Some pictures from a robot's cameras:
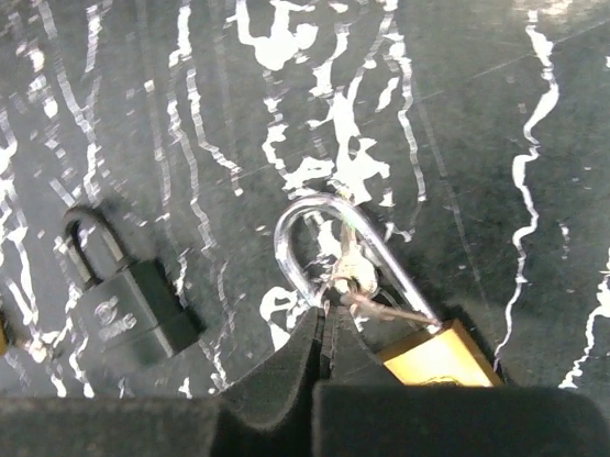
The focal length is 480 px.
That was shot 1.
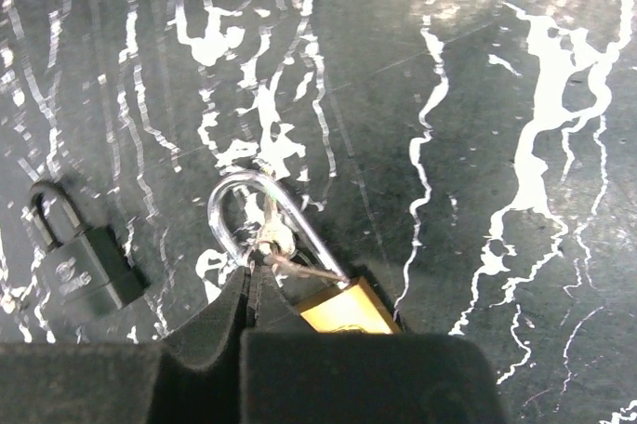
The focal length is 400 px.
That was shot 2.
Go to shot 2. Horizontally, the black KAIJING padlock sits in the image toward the left.
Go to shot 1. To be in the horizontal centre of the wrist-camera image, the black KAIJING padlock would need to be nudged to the right.
